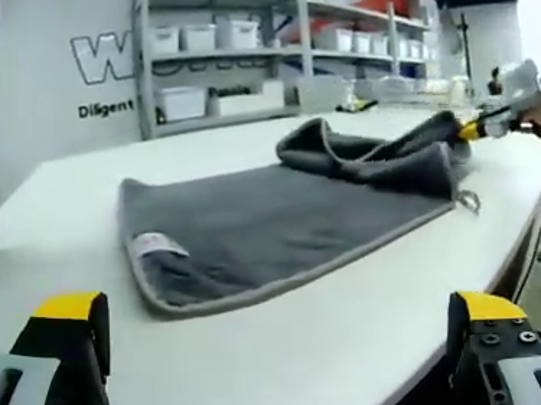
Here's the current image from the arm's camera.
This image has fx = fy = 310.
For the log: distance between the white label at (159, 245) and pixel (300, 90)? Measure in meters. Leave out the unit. 2.461
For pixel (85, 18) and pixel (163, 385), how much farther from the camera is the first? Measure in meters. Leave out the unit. 1.868
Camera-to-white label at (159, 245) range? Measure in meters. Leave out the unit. 0.258
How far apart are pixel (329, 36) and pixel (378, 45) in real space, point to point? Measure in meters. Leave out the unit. 0.774
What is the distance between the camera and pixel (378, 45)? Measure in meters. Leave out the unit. 3.275
